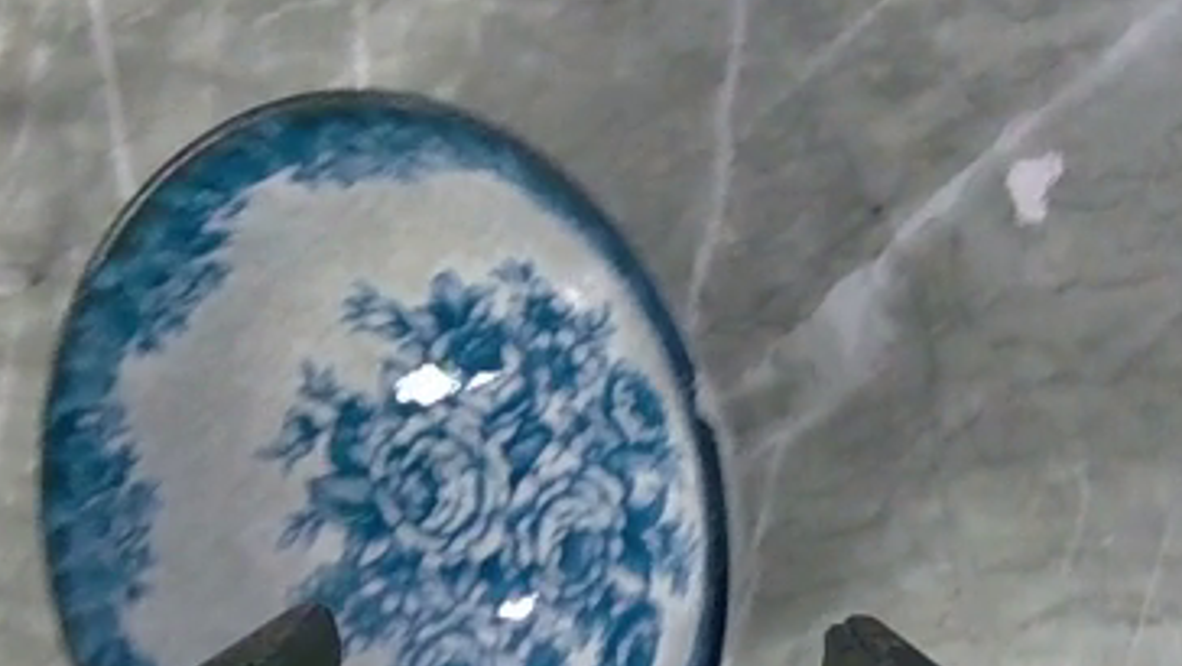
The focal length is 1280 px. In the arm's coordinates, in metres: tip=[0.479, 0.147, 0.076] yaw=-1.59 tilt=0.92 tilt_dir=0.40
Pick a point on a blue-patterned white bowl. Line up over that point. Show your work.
Blue-patterned white bowl: at (378, 378)
Where the gripper would land: (798, 564)
Gap right in the image: about -0.072 m
Gap up in the image: about 0.030 m
Image right, in the arm's axes = (cos(yaw), sin(yaw)) = (cos(-1.59), sin(-1.59)) = (-0.019, -1.000)
Image up, in the arm's axes = (-sin(yaw), cos(yaw)) = (1.000, -0.019)
Move = gap right * image right + gap up * image up = -0.072 * (-0.019, -1.000) + 0.030 * (1.000, -0.019) = (0.031, 0.071) m
Goal = tip + move = (0.479, 0.147) + (0.031, 0.071) = (0.510, 0.218) m
Length of the move = sqrt(0.031^2 + 0.071^2) = 0.077 m
Lined up before moving (within 0.02 m)? 0.077 >= 0.02, so no
